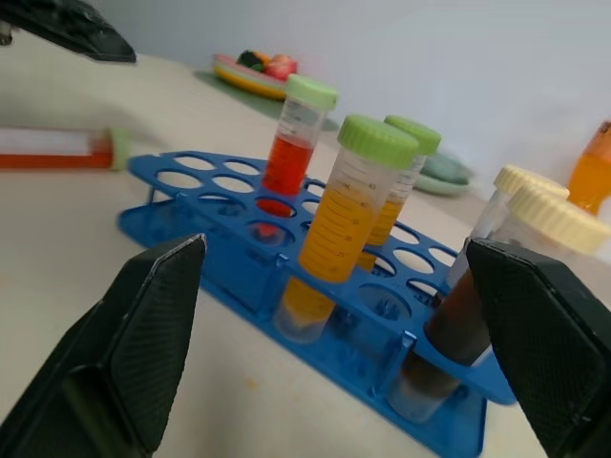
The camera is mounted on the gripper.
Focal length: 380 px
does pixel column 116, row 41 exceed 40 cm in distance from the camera No
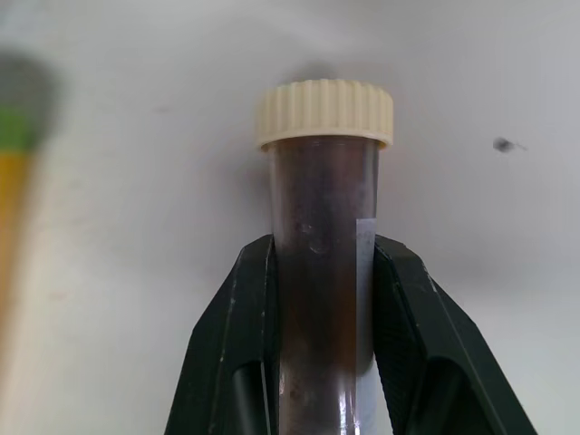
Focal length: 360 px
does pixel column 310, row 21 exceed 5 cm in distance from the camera Yes
